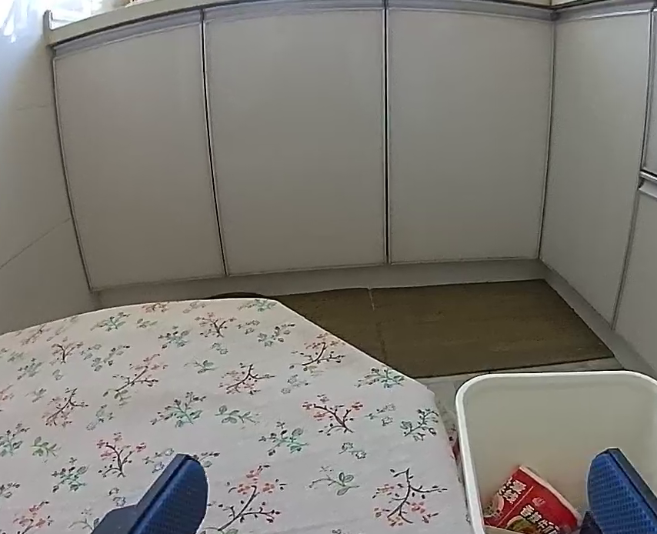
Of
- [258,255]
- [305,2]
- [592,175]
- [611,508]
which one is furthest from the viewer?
[258,255]

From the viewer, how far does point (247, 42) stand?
0.97 metres

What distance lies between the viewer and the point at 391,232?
44.96 inches

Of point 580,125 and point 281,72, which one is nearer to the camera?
point 580,125

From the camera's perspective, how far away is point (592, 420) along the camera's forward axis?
0.42 m

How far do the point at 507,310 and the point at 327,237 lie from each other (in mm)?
468

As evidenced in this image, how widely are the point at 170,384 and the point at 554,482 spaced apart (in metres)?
0.44

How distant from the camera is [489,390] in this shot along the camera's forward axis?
1.392 feet

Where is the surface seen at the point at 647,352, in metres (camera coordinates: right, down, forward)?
(0.555, 0.138, 0.686)

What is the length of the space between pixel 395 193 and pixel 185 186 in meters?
0.50

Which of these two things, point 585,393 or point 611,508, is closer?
point 611,508

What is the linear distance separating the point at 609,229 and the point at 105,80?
3.783 feet

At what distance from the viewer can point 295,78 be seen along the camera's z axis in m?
1.00

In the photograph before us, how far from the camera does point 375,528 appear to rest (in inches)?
11.28

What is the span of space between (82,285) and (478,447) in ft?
3.56

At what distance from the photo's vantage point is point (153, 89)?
1.00 metres

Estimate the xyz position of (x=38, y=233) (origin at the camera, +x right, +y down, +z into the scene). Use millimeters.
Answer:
(-672, -97, 949)

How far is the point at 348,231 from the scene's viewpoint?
1.14 metres

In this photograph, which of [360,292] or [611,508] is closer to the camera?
[611,508]

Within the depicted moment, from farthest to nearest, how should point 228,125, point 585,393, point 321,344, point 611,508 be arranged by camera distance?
point 228,125 → point 321,344 → point 585,393 → point 611,508

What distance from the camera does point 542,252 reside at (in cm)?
114.1

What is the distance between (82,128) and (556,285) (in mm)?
1269

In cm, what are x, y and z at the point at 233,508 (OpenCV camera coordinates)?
(-7.5, 17.3, 31.3)
